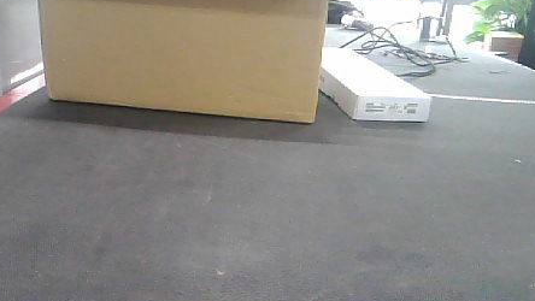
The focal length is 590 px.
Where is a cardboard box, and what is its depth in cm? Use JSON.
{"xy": [199, 37], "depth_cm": 95.4}
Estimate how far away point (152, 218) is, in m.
0.603
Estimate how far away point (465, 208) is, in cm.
69.0
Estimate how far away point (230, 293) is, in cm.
47.8
